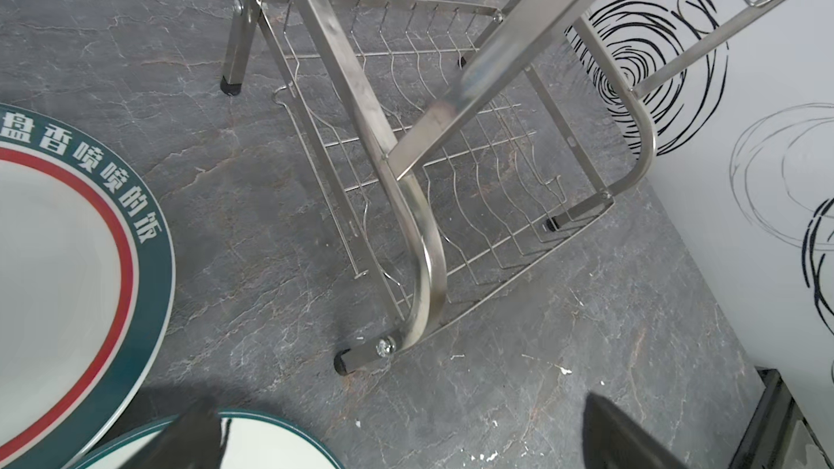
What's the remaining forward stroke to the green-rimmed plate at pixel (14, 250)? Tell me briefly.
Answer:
11.4cm from the fingertips.
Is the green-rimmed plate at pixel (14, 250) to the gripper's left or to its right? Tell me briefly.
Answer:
Left.
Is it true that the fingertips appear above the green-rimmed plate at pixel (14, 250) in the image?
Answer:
No.
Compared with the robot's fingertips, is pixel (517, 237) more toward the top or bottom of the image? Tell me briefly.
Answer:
Pixel (517, 237) is closer to the top edge than the robot's fingertips.
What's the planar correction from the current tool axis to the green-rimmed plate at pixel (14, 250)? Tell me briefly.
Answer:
Shift 20.8cm left and 3.1cm down.
